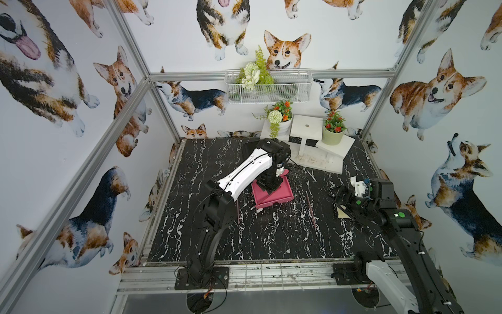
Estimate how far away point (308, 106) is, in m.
1.127
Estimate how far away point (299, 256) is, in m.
0.805
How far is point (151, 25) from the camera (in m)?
0.788
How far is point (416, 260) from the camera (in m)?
0.456
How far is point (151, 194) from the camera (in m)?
0.976
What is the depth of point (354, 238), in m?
0.850
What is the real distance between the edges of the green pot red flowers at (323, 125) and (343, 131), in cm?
9.6
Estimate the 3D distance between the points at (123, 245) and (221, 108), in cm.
77.3
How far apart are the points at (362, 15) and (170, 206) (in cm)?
118.9
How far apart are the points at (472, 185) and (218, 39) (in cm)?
107.5
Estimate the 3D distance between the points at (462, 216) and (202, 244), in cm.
87.3
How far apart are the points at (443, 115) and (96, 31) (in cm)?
127.9
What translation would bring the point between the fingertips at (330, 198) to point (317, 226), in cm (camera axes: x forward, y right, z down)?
11.8, -2.1, 15.2
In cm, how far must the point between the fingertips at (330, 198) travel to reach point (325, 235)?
20.7
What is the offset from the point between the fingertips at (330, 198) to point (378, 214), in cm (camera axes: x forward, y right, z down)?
-21.3, 6.2, -0.2
